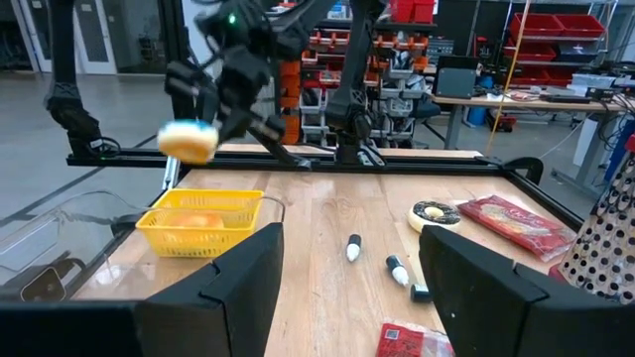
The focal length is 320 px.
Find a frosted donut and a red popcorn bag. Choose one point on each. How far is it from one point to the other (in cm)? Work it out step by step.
Frosted donut: pixel (186, 137), depth ~ 38.5 cm
Red popcorn bag: pixel (539, 234), depth ~ 49.4 cm
Offset across the image ~ 52.2 cm
Depth offset = 49.4 - 38.5 = 10.9 cm
Distance = sqrt(offset across the image**2 + depth offset**2) = sqrt(52.2**2 + 10.9**2) = 53.3 cm
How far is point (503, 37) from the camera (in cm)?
425.2
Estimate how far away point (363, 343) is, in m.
0.325
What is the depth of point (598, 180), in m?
2.671
